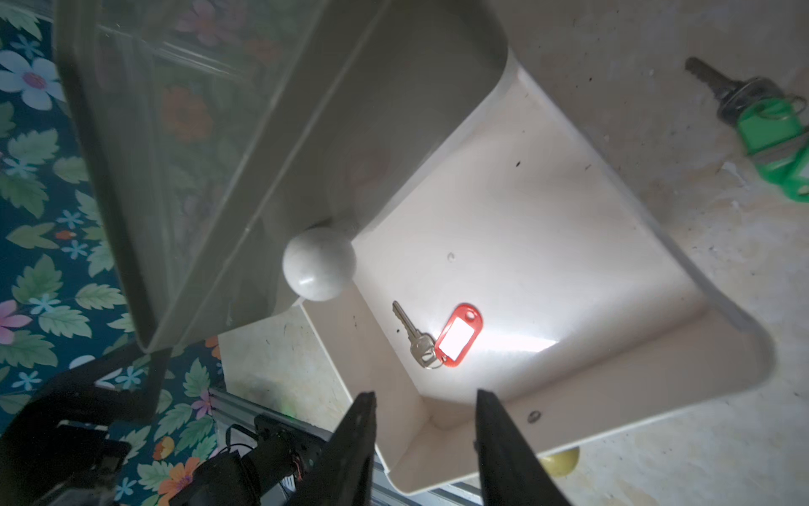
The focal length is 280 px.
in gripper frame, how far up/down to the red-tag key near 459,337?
The up/down offset of the red-tag key near 459,337 from the tool axis, in the end effector's frame, is 5.5 centimeters down.
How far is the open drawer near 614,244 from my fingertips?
12.8 centimeters away.
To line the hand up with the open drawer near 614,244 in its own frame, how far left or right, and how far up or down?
It's 10.3 centimeters to the right and 2.2 centimeters up.
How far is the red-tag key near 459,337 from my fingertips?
11.0 centimeters away.
